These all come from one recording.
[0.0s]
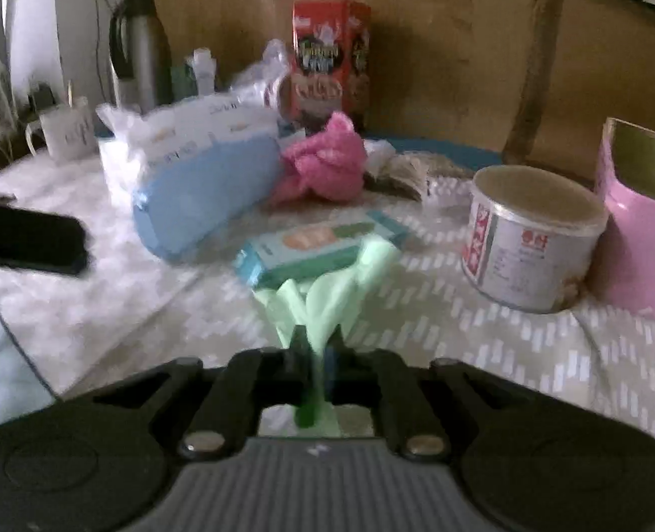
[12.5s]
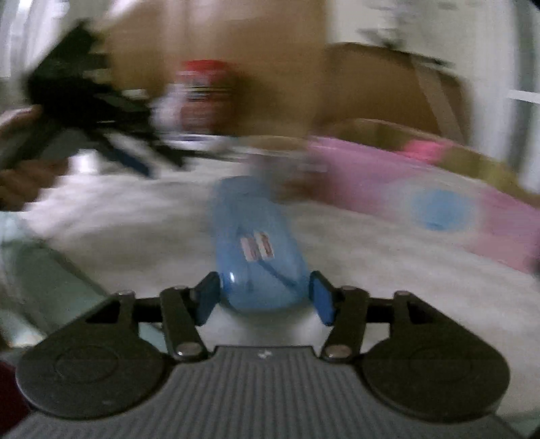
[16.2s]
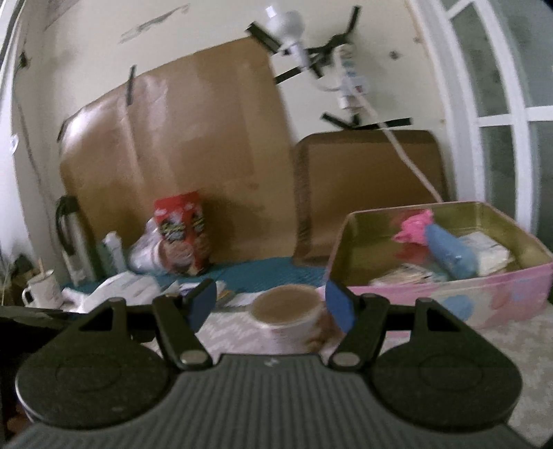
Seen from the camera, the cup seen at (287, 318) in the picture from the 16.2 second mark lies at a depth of 245mm.
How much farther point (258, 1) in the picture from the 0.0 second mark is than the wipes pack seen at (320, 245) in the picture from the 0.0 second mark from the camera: 288mm.
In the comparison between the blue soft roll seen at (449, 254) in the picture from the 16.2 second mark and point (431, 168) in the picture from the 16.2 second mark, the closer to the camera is the blue soft roll seen at (449, 254) in the picture from the 16.2 second mark.
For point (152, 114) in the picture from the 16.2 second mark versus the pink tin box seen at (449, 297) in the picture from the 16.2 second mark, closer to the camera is the pink tin box seen at (449, 297) in the picture from the 16.2 second mark.
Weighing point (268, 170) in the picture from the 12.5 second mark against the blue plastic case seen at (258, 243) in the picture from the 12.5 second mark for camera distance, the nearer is the blue plastic case seen at (258, 243) in the picture from the 12.5 second mark.
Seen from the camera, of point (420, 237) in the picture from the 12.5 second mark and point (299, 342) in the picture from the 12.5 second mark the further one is point (420, 237) in the picture from the 12.5 second mark.
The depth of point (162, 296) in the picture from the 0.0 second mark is 203mm.
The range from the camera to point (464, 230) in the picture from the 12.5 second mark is 198mm.
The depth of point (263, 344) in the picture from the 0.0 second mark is 175mm.
